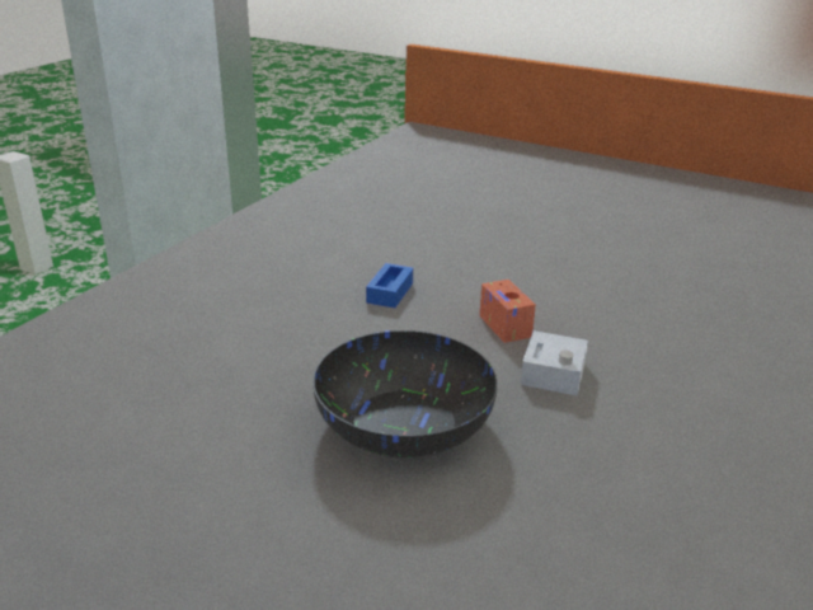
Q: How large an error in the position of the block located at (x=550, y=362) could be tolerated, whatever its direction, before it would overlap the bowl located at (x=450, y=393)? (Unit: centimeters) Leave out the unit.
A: 5.3
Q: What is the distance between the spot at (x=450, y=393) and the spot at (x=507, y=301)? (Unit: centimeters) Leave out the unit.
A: 14.8
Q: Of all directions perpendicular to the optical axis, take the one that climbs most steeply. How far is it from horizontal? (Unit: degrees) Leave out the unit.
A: 61
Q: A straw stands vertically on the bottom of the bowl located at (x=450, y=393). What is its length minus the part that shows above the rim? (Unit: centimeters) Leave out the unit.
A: 4.9
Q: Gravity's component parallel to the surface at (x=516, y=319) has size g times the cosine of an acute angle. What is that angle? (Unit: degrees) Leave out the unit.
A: 0
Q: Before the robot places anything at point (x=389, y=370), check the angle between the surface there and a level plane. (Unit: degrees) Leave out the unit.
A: 40
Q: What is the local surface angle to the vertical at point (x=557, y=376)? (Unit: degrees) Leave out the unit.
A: 0
